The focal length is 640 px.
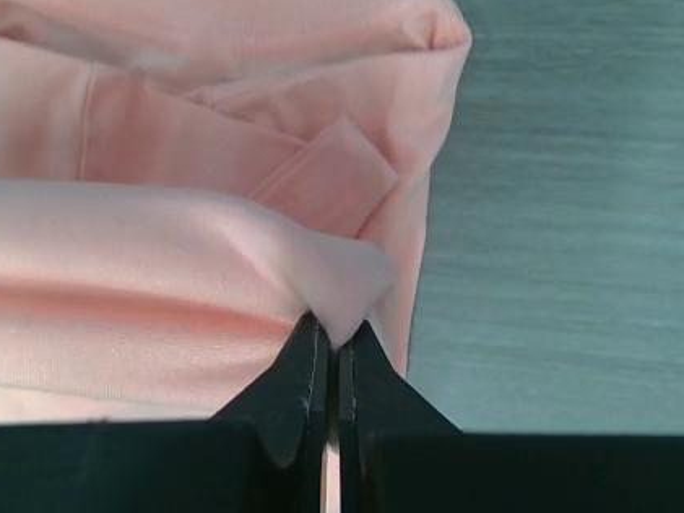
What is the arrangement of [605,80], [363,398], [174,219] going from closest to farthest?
[363,398]
[174,219]
[605,80]

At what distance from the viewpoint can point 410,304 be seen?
0.858ft

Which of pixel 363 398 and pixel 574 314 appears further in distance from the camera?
pixel 574 314

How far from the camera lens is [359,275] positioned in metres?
0.14

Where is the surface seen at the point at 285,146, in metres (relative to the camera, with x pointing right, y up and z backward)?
(-0.022, 0.043, -0.250)

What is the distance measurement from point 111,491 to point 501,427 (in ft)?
0.84

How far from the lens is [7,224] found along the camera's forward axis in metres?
0.15

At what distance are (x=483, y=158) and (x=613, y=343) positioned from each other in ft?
0.29

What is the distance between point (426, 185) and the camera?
0.25 metres

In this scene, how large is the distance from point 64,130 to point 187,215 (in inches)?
5.55

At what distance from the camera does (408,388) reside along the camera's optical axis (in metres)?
0.10

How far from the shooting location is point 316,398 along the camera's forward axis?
93 mm

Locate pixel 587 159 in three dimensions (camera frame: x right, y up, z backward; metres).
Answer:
(0.092, 0.036, -0.236)

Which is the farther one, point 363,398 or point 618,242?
point 618,242

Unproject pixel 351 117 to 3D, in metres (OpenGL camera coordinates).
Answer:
(0.004, 0.053, -0.243)

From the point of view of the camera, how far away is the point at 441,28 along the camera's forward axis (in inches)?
9.12

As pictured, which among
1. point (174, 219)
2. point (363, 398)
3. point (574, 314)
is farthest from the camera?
point (574, 314)

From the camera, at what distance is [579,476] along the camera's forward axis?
33mm

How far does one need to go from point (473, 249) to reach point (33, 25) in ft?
0.67

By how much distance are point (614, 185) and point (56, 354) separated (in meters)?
0.20

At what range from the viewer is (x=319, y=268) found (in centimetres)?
13.7

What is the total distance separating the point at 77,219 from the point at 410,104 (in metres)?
0.13

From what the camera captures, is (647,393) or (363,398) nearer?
(363,398)
